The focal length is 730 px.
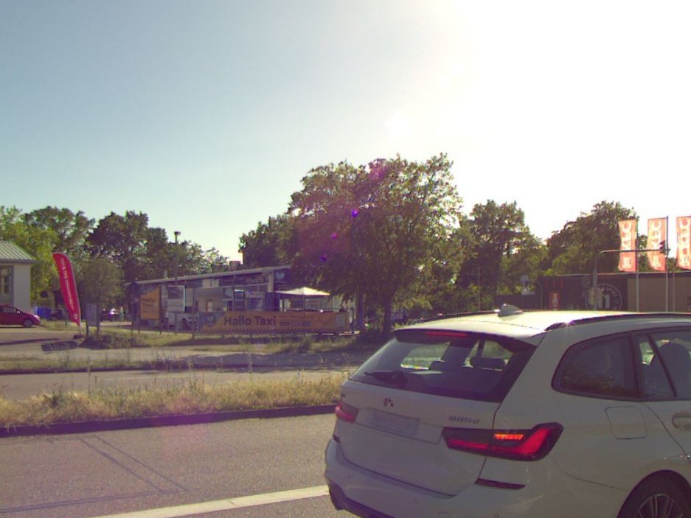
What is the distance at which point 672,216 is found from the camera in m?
59.0

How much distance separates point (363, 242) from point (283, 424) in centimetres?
2385

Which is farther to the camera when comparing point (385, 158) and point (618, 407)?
point (385, 158)

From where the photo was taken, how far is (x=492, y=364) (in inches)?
142

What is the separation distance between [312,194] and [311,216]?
2.47 metres

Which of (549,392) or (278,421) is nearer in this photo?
(549,392)

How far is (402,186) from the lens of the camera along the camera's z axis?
114 feet

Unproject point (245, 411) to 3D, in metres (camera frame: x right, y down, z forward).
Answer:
(-1.32, 1.92, 9.37)

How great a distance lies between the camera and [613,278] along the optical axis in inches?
3086

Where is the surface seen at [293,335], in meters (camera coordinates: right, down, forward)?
(-2.53, 3.56, 35.00)

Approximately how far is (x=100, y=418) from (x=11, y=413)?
3.25 feet

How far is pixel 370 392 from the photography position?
395 centimetres

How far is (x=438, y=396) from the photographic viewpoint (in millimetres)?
3527

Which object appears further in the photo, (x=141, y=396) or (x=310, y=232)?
(x=310, y=232)

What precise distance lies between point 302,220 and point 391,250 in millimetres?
5177

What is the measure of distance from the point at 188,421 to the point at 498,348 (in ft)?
18.9

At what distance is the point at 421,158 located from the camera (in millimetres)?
34512

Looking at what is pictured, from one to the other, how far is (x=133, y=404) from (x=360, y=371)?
5521 mm

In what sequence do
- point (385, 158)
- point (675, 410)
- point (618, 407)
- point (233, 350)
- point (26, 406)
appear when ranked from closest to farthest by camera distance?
point (618, 407) → point (675, 410) → point (26, 406) → point (233, 350) → point (385, 158)

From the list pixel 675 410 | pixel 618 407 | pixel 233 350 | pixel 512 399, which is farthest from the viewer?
pixel 233 350

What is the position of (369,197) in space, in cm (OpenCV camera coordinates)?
(105, -268, 3305)

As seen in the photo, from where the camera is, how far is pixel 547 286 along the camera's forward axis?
66105 mm

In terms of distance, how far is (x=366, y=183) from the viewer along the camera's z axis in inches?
1304
